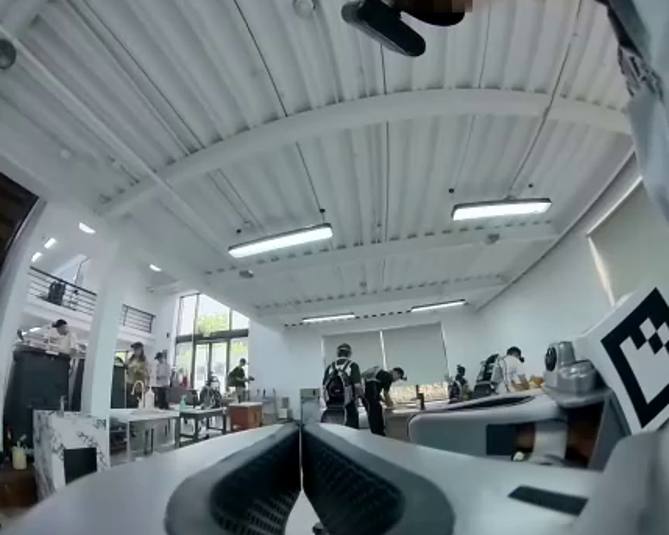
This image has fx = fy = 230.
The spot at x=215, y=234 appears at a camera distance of 264.9 centimeters.
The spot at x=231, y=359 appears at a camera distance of 431.3 centimeters.
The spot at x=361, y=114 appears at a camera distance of 152.3 centimeters.
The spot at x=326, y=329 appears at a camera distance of 505.1 centimeters.
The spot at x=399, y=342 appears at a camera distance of 486.2 centimeters.
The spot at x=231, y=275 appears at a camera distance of 348.4 centimeters.
